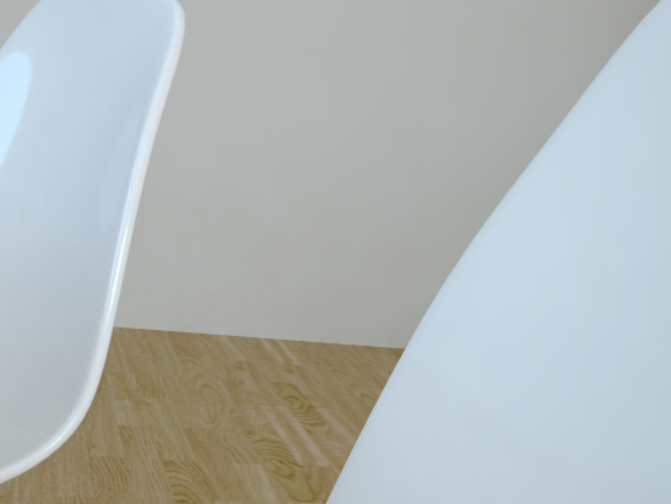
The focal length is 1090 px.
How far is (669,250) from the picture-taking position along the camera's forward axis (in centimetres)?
38

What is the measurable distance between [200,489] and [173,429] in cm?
38

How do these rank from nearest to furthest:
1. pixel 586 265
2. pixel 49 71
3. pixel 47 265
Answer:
1. pixel 586 265
2. pixel 47 265
3. pixel 49 71

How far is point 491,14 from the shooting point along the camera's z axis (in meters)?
3.73

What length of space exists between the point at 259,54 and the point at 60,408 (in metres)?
2.70

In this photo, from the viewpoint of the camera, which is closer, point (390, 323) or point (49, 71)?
point (49, 71)

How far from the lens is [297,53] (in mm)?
3575

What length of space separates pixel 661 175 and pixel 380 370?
10.2ft

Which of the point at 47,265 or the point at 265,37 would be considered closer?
the point at 47,265

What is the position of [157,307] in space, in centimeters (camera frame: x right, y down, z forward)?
(-58, 18, 360)

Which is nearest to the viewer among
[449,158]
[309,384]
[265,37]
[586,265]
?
[586,265]

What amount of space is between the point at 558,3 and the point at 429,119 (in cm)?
63

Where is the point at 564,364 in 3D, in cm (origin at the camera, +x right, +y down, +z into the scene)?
(9, 4, 41)

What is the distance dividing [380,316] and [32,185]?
273 centimetres

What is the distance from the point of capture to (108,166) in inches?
40.8

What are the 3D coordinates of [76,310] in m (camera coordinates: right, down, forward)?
(-0.23, 0.05, 0.99)

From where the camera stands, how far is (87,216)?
104 centimetres

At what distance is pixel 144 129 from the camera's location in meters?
0.98

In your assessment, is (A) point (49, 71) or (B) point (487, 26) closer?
(A) point (49, 71)

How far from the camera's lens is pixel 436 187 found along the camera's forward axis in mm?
3782

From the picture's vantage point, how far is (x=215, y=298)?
3643 millimetres

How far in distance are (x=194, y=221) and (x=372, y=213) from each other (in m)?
0.61

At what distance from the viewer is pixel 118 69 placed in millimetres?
1081
